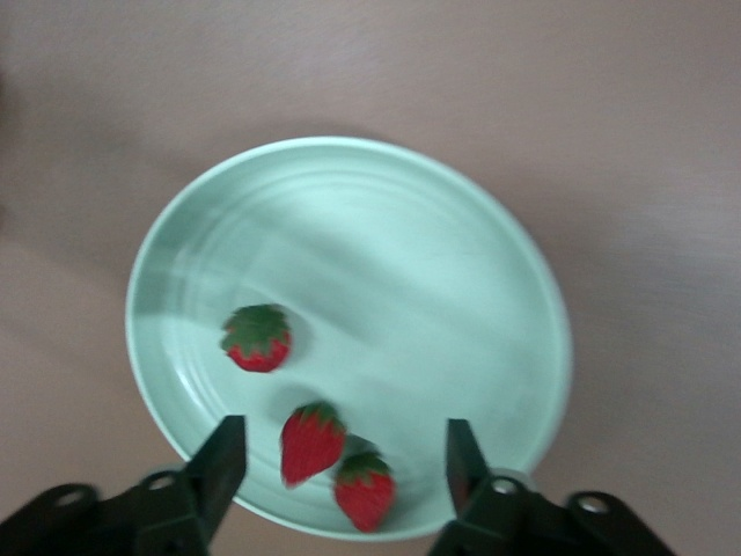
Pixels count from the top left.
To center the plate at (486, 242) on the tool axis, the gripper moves 5.7 cm right and 7.7 cm up.
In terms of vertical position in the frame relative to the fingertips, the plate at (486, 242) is further up.
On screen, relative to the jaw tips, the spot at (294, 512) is lower.
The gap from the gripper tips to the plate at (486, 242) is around 10.0 cm.
